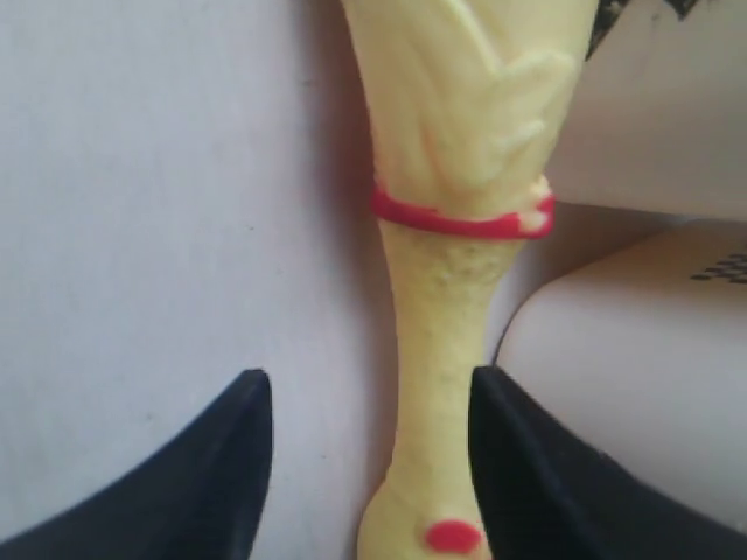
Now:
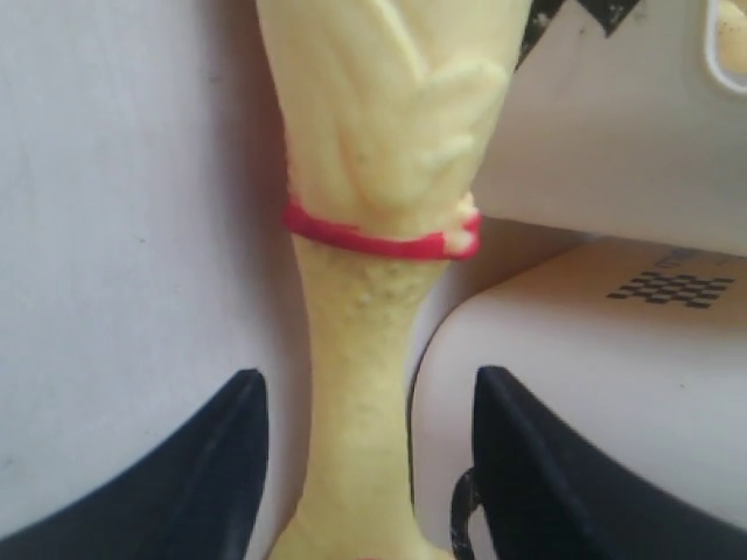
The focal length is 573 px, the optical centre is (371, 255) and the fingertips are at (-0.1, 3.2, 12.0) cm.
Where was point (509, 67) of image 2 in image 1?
[579, 54]
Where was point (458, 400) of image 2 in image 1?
[535, 379]
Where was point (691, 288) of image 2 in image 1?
out of view
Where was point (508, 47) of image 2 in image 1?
[576, 35]
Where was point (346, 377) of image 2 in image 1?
[429, 350]
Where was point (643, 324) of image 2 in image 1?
[724, 304]
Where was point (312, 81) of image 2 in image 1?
[396, 80]
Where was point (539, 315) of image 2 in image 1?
[617, 297]
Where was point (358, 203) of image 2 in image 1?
[438, 187]
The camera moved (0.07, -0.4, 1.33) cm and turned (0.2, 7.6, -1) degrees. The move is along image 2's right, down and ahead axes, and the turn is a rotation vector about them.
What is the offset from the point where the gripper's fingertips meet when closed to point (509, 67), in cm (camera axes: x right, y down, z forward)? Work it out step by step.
In image 1: (579, 54)
Lens distortion: small, but the shift is too small to rely on once the turn is undone
Depth ≈ 10.9 cm
Right of the camera = (x - centre x) * depth / focal length = (509 - 371) * 10.9 / 573 = 2.6 cm
Down from the camera = (y - centre y) * depth / focal length = (67 - 255) * 10.9 / 573 = -3.6 cm
From the fingertips = (right, down, depth) - fingertips = (2.6, -3.6, 10.9) - (-0.1, 3.2, 12.0) = (2.7, -6.8, -1.1) cm
Would closing now pinch that exact spot? no
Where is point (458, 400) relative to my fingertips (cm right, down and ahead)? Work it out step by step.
In image 1: (535, 379)
Lens distortion: small
Corrected for the turn = (535, 379) rotated by (-0.2, -7.6, 1) degrees = (453, 380)
Parallax in y = 380 - 400 = -20 px
Pixels from centre = 380 - 255 = 125 px
Depth = (focal length * move down - pixels from centre * move ahead) / parallax = (573 * (-0.4) - 125 * 1.33) / (-20) = (-229.2 - 166.25) / (-20) = -395.45 / (-20) = 19.8 cm
Right of the camera = (x - centre x) * depth / focal length = (458 - 371) * 19.8 / 573 = 3.0 cm
Down from the camera = (y - centre y) * depth / focal length = (400 - 255) * 19.8 / 573 = 5.0 cm
From the fingertips = (right, down, depth) - fingertips = (3.0, 5.0, 19.8) - (-0.1, 3.2, 12.0) = (3.1, 1.8, 7.8) cm
Would closing now pinch that exact spot? no
